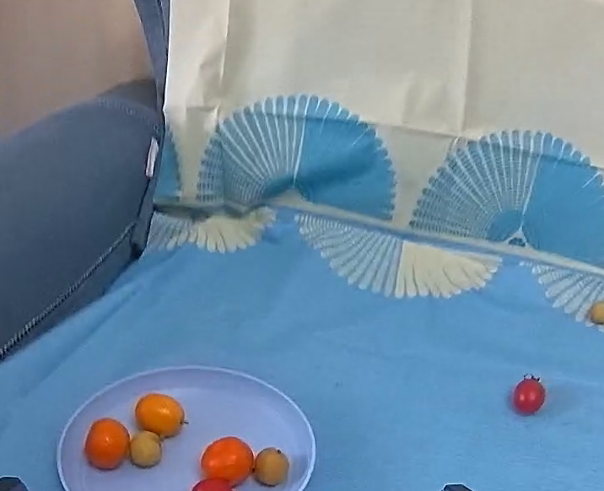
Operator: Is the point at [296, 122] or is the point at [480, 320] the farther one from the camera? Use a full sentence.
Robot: In terms of distance to the camera, between the point at [296, 122] and the point at [480, 320] the larger belongs to the point at [296, 122].
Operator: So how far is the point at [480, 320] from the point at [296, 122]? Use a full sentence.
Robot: The estimated distance from the point at [296, 122] to the point at [480, 320] is 32.0 cm.
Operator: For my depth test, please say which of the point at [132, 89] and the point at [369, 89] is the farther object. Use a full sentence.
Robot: Between the point at [132, 89] and the point at [369, 89], the more distant from the lens is the point at [132, 89].
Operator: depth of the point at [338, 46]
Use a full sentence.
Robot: In this image, the depth of the point at [338, 46] is roughly 74.2 cm.
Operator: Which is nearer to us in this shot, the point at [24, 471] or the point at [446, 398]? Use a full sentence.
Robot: Comparing the point at [24, 471] with the point at [446, 398], the nearer to the camera is the point at [24, 471].
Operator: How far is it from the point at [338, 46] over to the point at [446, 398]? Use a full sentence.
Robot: The distance separating the point at [338, 46] and the point at [446, 398] is roughly 43.6 cm.
